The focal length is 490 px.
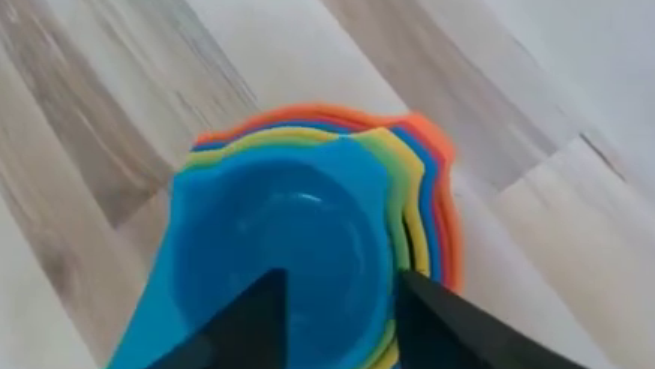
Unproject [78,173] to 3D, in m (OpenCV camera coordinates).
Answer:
(-0.112, -0.005, 0.210)

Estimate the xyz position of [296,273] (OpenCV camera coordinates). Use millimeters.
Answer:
(-8, 22, 118)

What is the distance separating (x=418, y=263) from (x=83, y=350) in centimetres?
16.7

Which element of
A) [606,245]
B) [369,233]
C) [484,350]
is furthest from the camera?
[606,245]

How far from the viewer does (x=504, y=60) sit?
17.3 centimetres

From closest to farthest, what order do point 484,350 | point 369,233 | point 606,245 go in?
point 484,350 → point 369,233 → point 606,245

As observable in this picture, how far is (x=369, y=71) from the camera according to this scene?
0.602 ft

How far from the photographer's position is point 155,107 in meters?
0.204

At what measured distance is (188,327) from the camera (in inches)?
4.48

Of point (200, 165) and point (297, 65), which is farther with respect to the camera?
point (297, 65)

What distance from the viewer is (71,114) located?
0.213m

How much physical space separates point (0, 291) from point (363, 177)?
0.202 metres

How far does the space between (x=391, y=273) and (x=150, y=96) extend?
0.468 feet

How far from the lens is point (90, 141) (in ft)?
0.689

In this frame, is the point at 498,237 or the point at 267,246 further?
the point at 498,237

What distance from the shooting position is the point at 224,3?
0.199m

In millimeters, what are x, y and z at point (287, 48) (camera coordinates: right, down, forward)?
(-16, -53, 191)

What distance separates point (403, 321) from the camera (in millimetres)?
96

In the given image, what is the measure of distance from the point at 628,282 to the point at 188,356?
5.87 inches

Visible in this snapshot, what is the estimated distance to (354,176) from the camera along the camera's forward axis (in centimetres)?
11.2

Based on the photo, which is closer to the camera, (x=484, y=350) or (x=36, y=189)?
(x=484, y=350)

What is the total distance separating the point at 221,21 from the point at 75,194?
0.328ft

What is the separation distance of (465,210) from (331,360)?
8.4 cm
